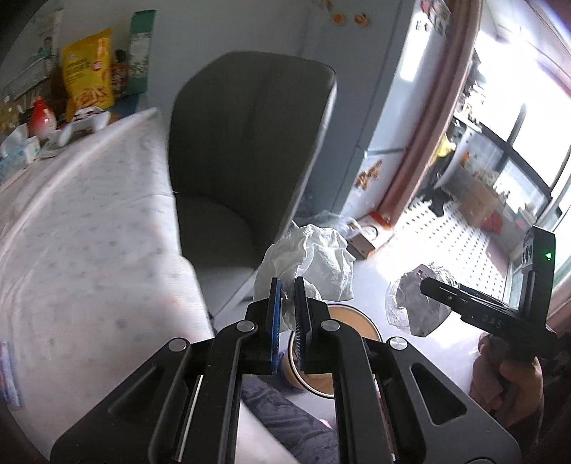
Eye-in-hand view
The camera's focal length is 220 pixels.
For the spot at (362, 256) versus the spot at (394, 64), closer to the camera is the spot at (394, 64).
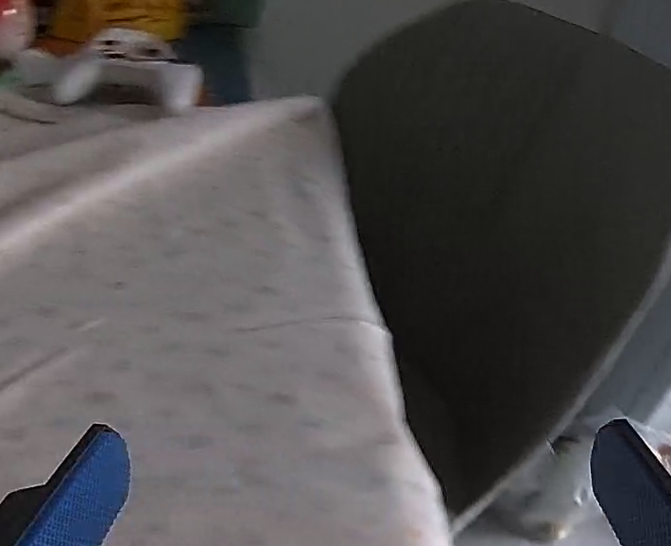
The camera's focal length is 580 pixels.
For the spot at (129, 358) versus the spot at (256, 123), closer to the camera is the spot at (129, 358).
